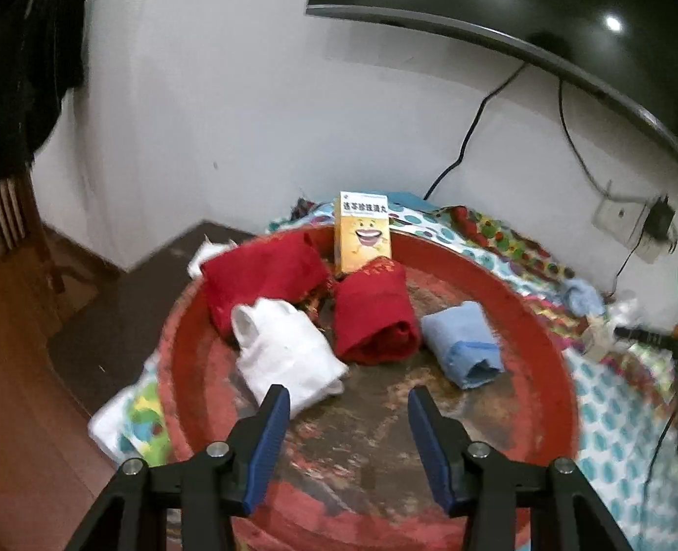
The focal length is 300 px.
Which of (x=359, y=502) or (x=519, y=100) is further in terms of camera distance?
(x=519, y=100)

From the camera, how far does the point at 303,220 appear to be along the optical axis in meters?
0.413

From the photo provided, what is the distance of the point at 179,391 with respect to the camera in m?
0.150

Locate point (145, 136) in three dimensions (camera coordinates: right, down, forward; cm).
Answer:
(-51.6, -38.8, 62.0)

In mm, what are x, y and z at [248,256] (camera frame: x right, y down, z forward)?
(-71, -16, 232)

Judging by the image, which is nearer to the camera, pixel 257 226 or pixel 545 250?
pixel 545 250

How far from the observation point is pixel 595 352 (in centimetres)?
25.1

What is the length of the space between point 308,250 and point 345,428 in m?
0.137

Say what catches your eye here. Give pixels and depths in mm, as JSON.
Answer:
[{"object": "white rolled sock", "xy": [287, 350], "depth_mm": 167}, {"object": "red folded cloth", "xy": [263, 274], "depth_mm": 229}, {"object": "red rolled cloth", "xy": [378, 316], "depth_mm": 207}, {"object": "blue rolled sock", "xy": [463, 343], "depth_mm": 200}, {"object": "round red tray", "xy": [556, 365], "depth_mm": 203}, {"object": "yellow box", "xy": [363, 230], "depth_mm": 289}]

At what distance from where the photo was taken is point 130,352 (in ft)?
1.133

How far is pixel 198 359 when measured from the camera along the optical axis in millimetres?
196

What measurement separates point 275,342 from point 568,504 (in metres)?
0.160

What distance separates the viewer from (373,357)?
0.218 meters

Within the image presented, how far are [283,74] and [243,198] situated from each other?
0.277 meters

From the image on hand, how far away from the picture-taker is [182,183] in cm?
65.2

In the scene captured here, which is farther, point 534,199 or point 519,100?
point 534,199

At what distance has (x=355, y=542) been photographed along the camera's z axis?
113mm

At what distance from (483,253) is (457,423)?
0.346m
